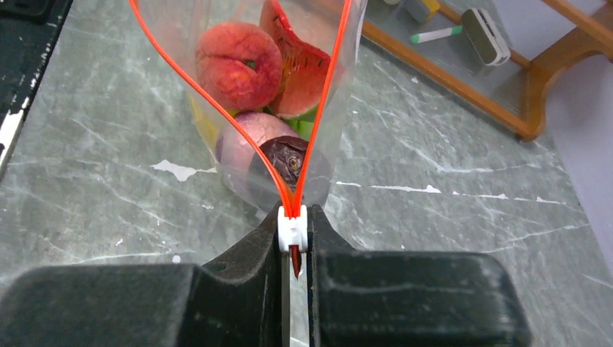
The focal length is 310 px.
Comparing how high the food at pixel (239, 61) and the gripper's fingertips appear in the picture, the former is higher.
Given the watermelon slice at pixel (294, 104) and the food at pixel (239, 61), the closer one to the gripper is the watermelon slice.
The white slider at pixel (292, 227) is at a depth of 0.115 metres.
